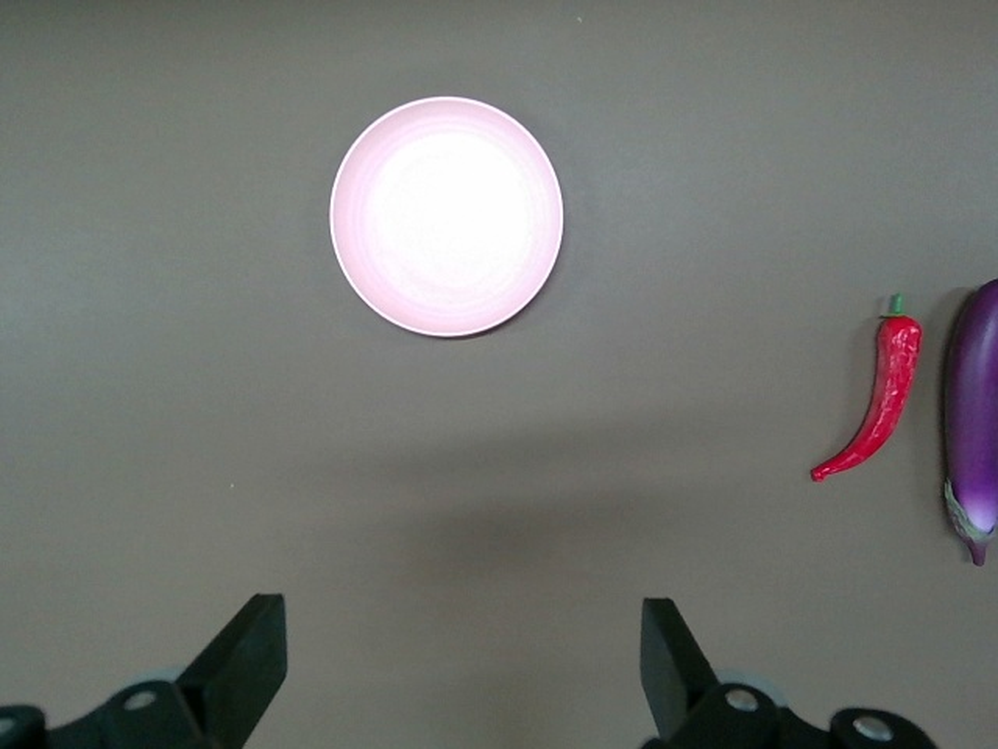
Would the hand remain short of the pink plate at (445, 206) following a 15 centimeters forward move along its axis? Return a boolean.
True
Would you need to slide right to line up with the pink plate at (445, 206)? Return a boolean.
False
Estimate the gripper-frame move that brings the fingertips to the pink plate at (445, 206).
4.1 centimeters left, then 18.1 centimeters up, then 37.4 centimeters forward
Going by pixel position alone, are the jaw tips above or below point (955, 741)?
Above
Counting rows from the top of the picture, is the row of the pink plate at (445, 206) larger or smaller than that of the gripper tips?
Smaller
